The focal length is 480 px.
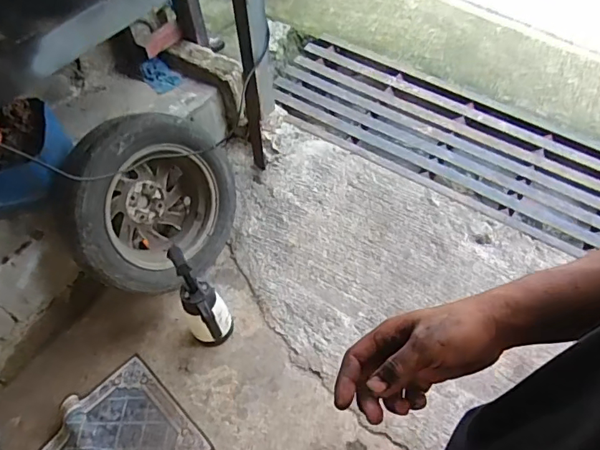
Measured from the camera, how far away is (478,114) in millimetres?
1858

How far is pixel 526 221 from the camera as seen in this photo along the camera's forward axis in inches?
62.51

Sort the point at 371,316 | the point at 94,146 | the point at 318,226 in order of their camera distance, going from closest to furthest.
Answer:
the point at 94,146 → the point at 371,316 → the point at 318,226

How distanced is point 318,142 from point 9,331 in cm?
117.2

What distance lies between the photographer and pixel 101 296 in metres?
1.646

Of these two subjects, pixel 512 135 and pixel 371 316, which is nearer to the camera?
pixel 371 316

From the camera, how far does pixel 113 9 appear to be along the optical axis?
38.44 inches

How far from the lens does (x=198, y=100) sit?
174.8cm

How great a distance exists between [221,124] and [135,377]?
2.977 ft

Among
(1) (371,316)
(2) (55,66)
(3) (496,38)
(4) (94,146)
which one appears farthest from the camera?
(3) (496,38)

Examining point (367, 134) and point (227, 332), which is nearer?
point (227, 332)

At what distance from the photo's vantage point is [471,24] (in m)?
2.338

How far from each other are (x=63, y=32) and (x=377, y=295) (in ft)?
3.566

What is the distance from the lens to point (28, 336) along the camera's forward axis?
1506 millimetres

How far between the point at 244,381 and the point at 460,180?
992mm

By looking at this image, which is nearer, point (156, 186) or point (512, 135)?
point (156, 186)

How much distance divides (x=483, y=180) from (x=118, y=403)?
1.393 m

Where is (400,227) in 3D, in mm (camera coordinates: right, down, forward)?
(335, 7, 1602)

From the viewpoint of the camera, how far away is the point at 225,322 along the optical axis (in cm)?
155.0

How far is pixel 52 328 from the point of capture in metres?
1.572

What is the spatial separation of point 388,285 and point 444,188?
1.311ft

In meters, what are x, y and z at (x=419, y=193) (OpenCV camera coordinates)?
(0.411, -0.108, 1.645)

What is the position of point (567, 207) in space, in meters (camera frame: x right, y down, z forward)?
(0.899, -0.057, 1.598)
